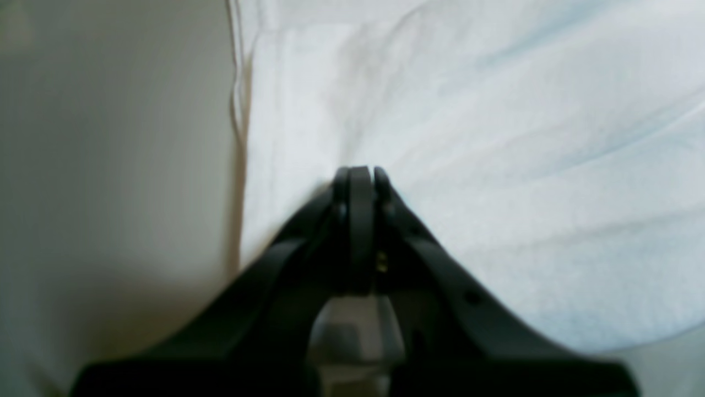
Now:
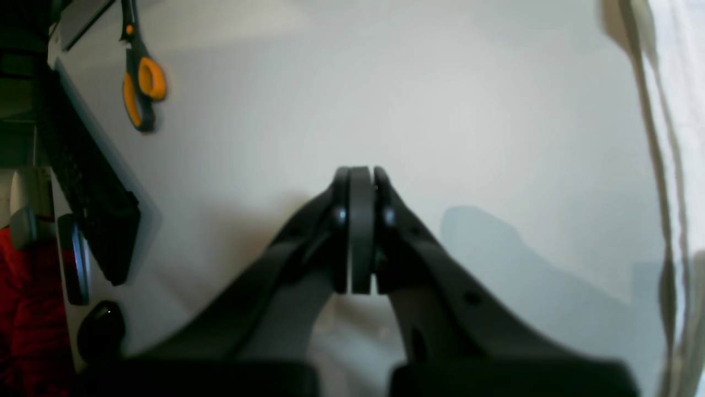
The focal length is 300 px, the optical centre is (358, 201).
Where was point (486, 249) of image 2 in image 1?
[160, 272]
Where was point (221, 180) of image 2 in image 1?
out of view
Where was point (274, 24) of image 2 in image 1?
out of view
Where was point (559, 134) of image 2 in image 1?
[237, 137]
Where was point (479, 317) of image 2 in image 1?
on the gripper
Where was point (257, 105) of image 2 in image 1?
out of view
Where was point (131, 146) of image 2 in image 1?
out of view
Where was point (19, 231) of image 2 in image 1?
out of view
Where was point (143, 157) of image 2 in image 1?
out of view
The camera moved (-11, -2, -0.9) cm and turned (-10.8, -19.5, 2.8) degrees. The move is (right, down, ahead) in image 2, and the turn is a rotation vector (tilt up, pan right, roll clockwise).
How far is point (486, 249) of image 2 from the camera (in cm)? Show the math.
Same point in image 1: (160, 272)
Lens distortion: small
Without the rotation = (160, 272) rotated by (10.8, 19.5, -2.8) degrees = (288, 214)
Shift in x = 288 − 486 = -198 px
Pixels from centre = 288 − 358 = -70 px
Depth = (focal length × move right − pixels from centre × move ahead) / shift = (300 × (-11) − (-70) × (-0.9)) / (-198) = (-3300 − 63) / (-198) = -3363 / (-198) = 17.0 cm
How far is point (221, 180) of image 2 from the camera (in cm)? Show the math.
Same point in image 1: out of view, so can't triangulate
Depth by eye ≈ 28.9 cm
